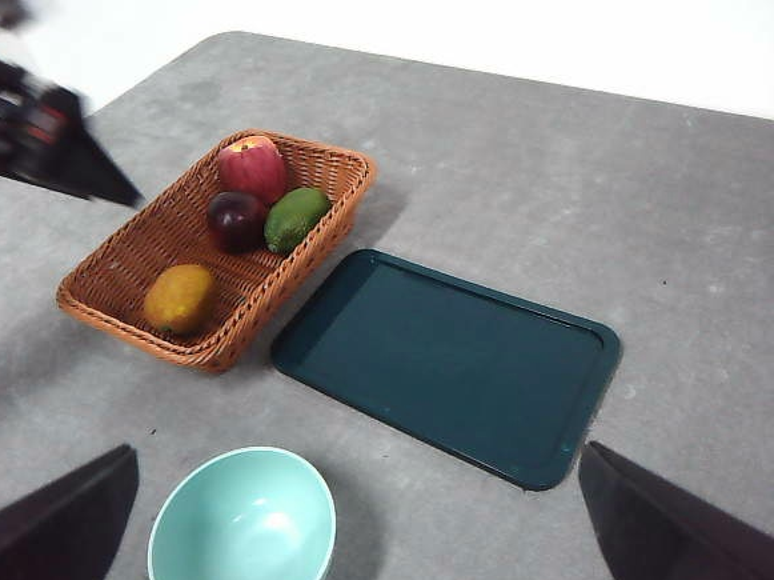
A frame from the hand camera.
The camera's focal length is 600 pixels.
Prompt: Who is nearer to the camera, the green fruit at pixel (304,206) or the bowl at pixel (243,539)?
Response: It looks like the bowl is nearer.

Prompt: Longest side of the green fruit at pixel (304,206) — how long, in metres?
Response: Estimated 0.073 meters.

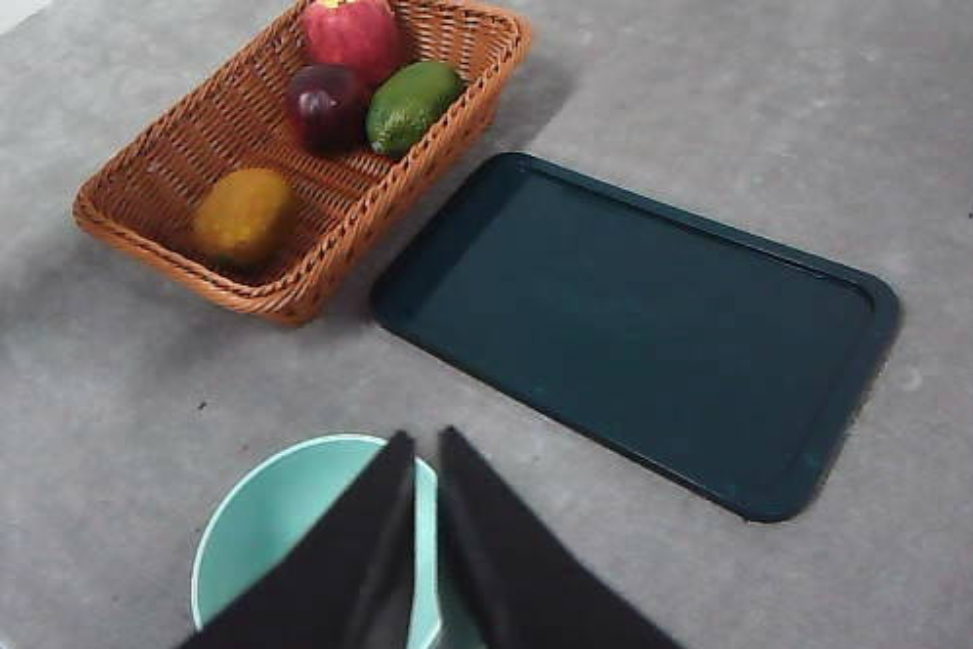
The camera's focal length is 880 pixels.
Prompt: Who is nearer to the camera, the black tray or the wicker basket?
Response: It looks like the black tray is nearer.

